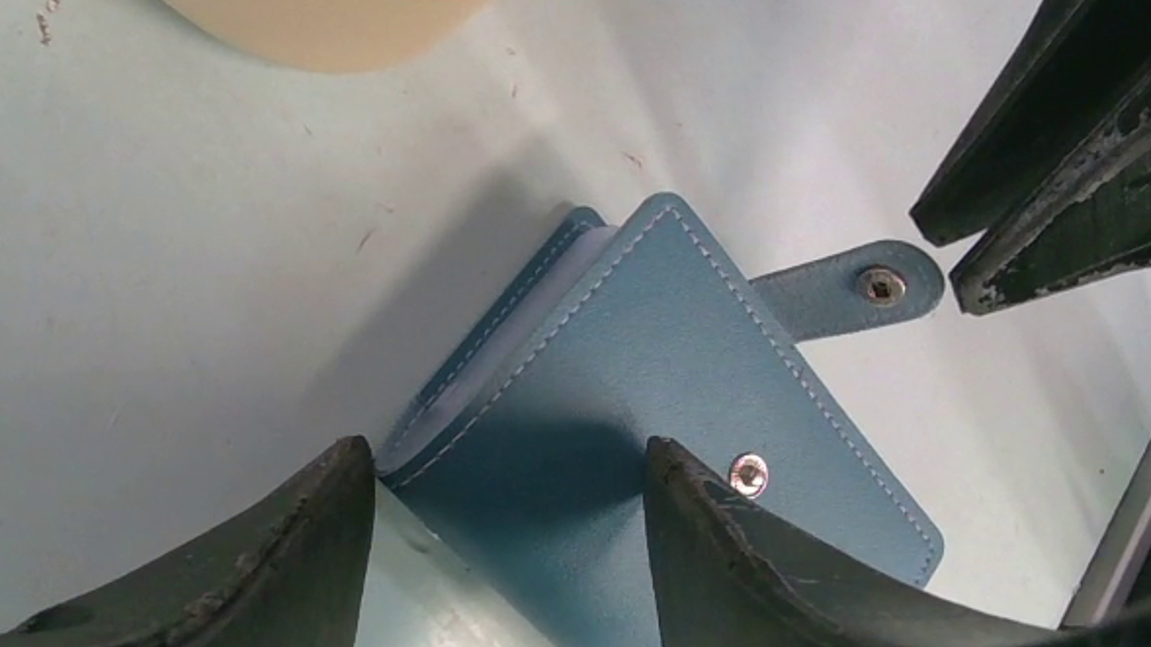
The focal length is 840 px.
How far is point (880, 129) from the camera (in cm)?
24.7
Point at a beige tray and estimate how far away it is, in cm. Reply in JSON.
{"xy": [311, 10], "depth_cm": 12.3}
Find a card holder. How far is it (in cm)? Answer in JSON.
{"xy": [628, 348], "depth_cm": 15.0}
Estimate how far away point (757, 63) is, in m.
0.221
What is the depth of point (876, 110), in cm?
24.7
